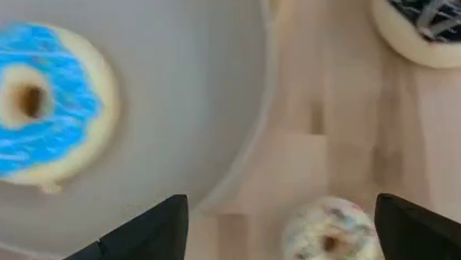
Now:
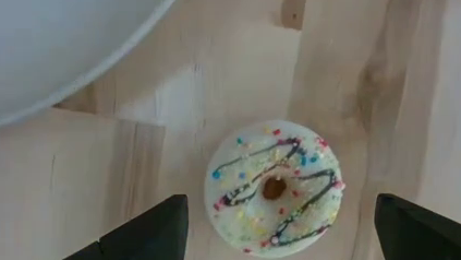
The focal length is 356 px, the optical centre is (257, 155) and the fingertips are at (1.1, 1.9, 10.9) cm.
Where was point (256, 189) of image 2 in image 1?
[317, 246]
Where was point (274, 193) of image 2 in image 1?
[330, 246]
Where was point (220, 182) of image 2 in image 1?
[293, 246]
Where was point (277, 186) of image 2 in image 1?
[331, 241]
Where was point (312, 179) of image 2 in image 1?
[354, 233]
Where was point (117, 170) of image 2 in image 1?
[221, 250]
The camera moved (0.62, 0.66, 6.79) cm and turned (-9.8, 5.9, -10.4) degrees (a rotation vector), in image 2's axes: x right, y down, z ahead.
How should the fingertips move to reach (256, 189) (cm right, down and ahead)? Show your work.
In image 1: (317, 246)
Lens distortion: small, but there's too little parallax to triangulate reliably
Depth ~ 12.2 cm
Right of the camera = (x - centre x) * depth / focal length = (256 - 257) * 12.2 / 356 = 0.0 cm
Down from the camera = (y - centre y) * depth / focal length = (189 - 155) * 12.2 / 356 = 1.2 cm
From the fingertips = (right, down, depth) - fingertips = (0.0, 1.2, 12.2) - (1.1, 1.9, 10.9) = (-1.1, -0.7, 1.3) cm
If I closed now, would that point be between the fingertips? maybe
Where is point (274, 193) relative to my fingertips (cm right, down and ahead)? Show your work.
In image 1: (330, 246)
Lens distortion: small
Without the rotation = (330, 246) rotated by (9.8, -5.9, 10.4) degrees = (280, 191)
Shift in x = 280 - 274 = 6 px, too small to triangulate
Depth ~ 12.7 cm
Right of the camera = (x - centre x) * depth / focal length = (274 - 257) * 12.7 / 356 = 0.6 cm
Down from the camera = (y - centre y) * depth / focal length = (193 - 155) * 12.7 / 356 = 1.4 cm
From the fingertips = (right, down, depth) - fingertips = (0.6, 1.4, 12.7) - (1.1, 1.9, 10.9) = (-0.5, -0.5, 1.8) cm
If I closed now, would that point be between the fingertips? no
